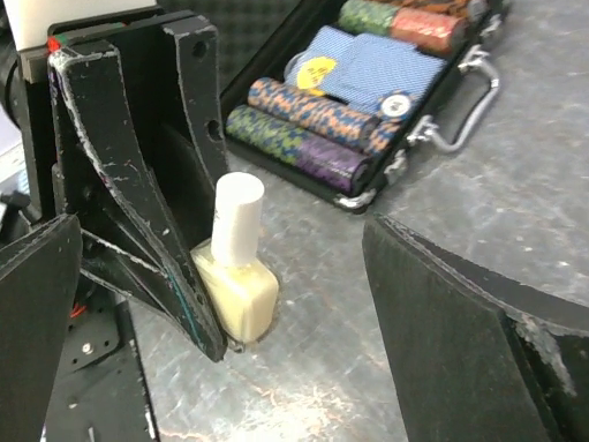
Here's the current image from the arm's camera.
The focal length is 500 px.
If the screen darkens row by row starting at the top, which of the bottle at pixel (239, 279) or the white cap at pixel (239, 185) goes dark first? the white cap
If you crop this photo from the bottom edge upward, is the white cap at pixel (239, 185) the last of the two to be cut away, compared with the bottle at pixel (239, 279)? yes
